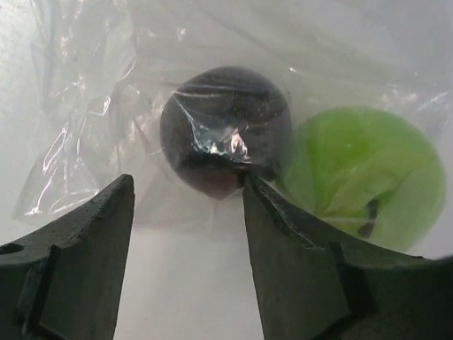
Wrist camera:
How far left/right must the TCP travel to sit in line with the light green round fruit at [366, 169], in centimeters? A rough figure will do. Right by 9 cm
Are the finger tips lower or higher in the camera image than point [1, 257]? Higher
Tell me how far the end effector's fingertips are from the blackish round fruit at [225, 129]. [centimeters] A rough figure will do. About 3 cm
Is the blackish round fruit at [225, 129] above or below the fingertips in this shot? Above
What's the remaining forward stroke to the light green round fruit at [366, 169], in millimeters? About 17 mm
